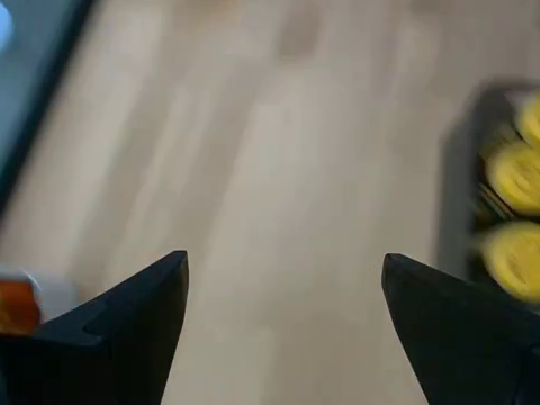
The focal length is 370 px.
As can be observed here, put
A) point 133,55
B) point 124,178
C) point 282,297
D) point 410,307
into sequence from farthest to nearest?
1. point 133,55
2. point 124,178
3. point 282,297
4. point 410,307

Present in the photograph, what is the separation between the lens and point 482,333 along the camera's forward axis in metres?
0.068

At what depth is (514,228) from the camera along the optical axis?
28.2 cm

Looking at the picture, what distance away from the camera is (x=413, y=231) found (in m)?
0.386

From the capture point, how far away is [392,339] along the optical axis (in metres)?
0.362

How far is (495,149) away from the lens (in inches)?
12.64

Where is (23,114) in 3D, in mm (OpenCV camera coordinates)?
(-298, -107, 416)

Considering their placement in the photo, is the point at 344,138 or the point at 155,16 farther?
the point at 155,16

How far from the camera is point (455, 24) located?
0.445m

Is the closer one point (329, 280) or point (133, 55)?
point (329, 280)

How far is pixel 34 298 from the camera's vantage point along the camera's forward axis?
0.308m

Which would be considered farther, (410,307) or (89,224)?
(89,224)

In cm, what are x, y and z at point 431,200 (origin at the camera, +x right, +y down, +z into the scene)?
(16.8, -0.2, 39.4)

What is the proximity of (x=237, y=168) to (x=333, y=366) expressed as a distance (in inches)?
8.91

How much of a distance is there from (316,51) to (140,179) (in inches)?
10.14

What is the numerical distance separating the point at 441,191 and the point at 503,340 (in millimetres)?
363

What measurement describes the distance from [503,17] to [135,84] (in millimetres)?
444

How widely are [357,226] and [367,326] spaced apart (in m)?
0.100

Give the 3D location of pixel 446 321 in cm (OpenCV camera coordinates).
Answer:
(3.7, 2.5, 7.9)

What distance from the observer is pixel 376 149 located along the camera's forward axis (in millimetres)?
409

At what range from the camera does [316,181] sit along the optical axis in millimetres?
401

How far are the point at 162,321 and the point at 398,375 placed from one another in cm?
34.0

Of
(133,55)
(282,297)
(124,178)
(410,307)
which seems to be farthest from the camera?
(133,55)
